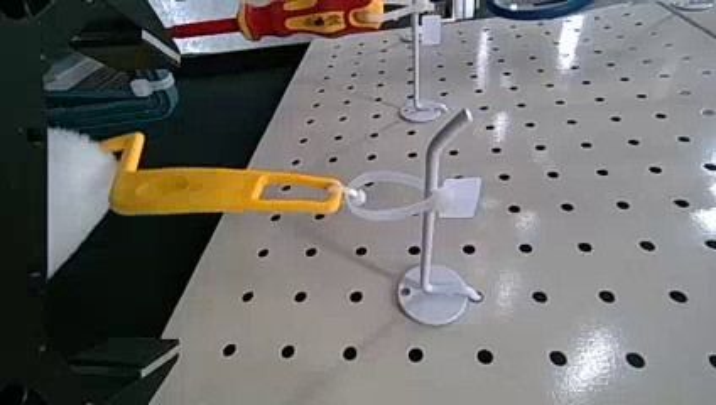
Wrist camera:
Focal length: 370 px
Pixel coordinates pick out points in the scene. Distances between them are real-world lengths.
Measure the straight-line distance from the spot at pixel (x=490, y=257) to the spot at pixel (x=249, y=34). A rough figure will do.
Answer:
21 cm.
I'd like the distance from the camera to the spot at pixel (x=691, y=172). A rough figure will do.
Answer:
21 cm.
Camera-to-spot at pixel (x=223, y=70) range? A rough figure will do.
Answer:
49 cm.
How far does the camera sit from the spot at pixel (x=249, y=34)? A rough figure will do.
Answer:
25 cm.
